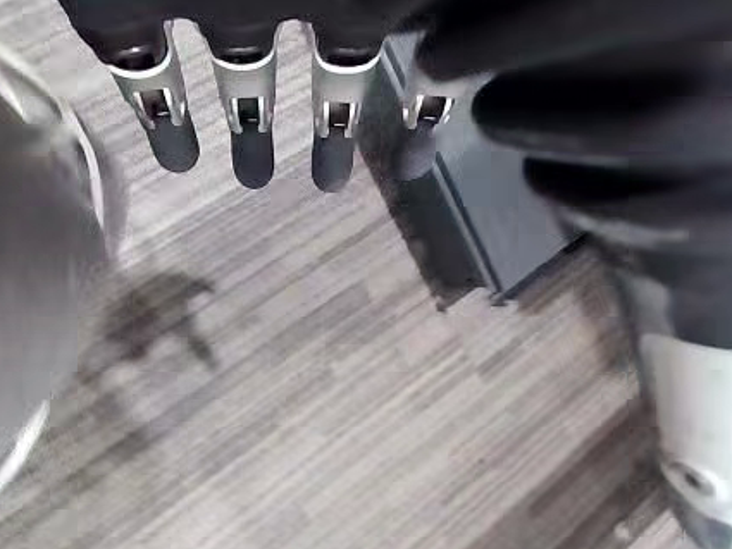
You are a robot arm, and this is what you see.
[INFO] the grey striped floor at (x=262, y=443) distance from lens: 0.599 meters
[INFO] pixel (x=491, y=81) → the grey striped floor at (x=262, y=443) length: 0.582 meters
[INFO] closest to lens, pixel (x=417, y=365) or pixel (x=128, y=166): Pixel (x=128, y=166)
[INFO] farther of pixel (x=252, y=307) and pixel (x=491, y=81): Pixel (x=252, y=307)
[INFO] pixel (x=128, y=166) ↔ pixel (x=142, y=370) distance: 0.221 meters
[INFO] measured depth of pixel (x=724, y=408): 0.090 meters
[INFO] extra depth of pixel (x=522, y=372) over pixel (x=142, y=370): 0.214 meters
